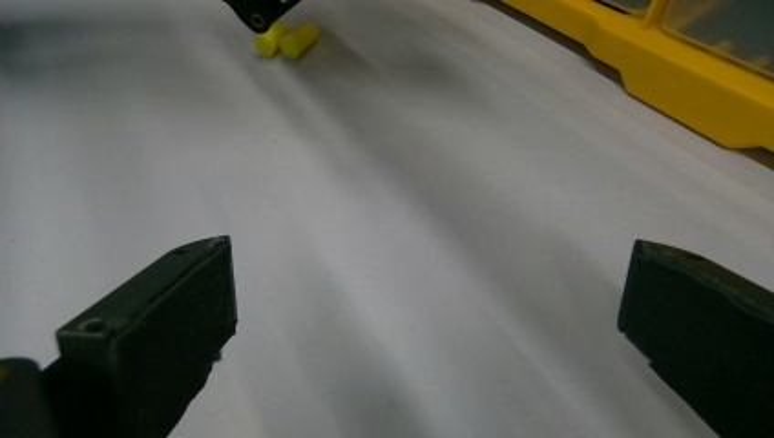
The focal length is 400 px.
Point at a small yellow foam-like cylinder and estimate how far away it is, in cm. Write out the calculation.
Location: (296, 41)
Edges: (284, 54), (312, 25)
Apparent span = √((312 - 284)² + (54 - 25)²) = 40 px
Physical span ≈ 2.4 cm
Depth = focal length · physical span / apparent span = 400 · 2.4 / 40 = 24.0 cm
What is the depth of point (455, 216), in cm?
15.7
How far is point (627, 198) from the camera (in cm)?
15.6
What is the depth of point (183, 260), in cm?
7.4
